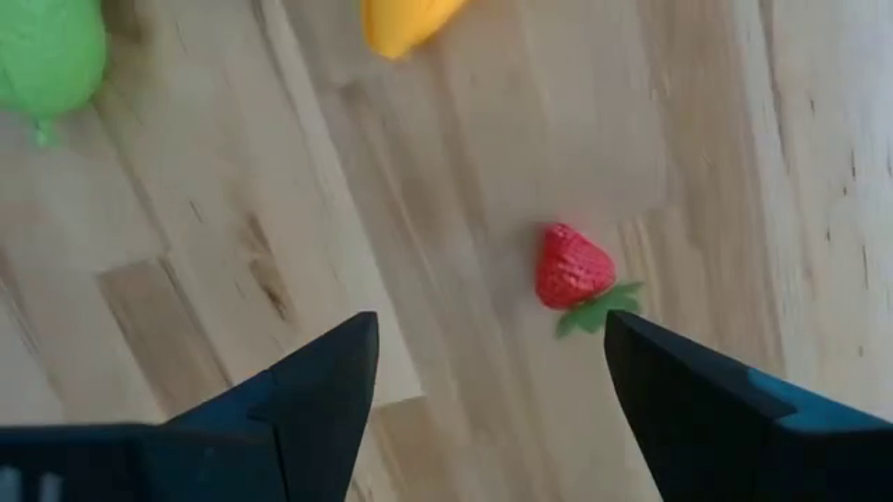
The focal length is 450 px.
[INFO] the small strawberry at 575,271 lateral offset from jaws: 3.9 cm right
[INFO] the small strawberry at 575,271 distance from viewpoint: 18.6 cm
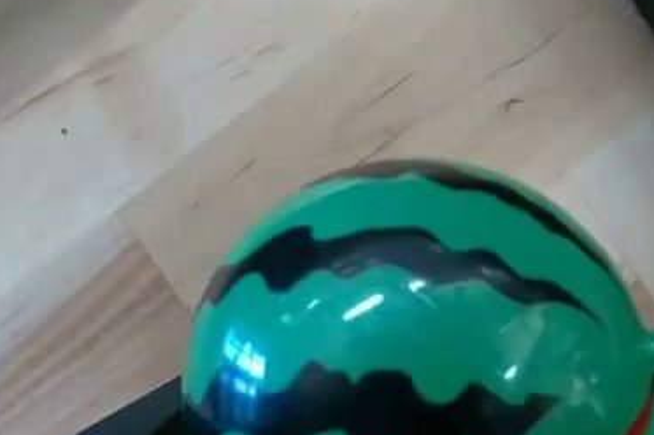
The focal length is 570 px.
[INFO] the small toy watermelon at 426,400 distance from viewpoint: 6.1 cm
